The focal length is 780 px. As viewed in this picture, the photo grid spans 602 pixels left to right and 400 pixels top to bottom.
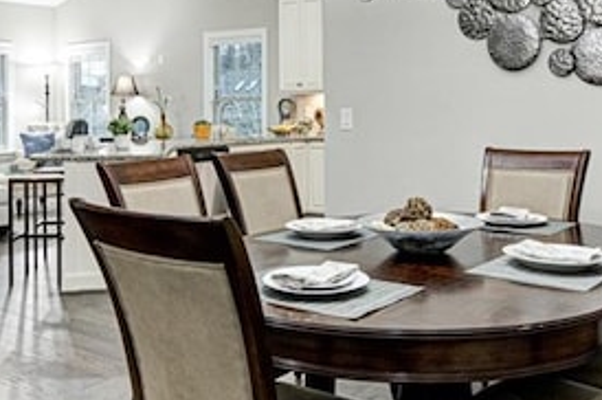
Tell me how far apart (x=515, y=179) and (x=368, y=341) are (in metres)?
1.75

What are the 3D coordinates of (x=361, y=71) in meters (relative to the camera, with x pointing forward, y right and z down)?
(4.29, 0.34, -0.72)

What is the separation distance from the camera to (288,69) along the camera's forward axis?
24.8ft

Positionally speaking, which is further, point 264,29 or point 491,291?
point 264,29

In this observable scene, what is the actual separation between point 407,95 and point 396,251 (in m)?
1.94

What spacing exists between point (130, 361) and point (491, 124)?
8.46 ft

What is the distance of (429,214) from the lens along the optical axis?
2274mm

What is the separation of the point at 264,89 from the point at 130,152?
126 inches

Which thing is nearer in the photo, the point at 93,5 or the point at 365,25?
the point at 365,25

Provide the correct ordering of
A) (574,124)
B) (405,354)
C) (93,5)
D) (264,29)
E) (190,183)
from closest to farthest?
(405,354), (190,183), (574,124), (264,29), (93,5)

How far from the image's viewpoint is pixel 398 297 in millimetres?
1777

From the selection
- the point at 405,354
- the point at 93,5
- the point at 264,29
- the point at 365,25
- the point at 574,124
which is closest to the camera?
the point at 405,354

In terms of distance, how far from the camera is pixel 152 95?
9.36 meters

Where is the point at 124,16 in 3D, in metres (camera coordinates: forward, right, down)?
(9.68, -2.26, -2.34)

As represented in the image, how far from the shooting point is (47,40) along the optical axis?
1056cm

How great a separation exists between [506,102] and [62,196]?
339 centimetres

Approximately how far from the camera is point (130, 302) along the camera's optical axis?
1.65 m

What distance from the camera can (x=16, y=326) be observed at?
4211 mm

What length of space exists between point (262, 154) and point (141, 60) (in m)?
6.78

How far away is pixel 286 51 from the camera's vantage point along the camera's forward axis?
759 centimetres

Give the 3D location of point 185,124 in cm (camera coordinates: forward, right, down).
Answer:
(919, -138, -91)

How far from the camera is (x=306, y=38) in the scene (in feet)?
24.3

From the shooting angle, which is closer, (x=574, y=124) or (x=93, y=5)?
(x=574, y=124)
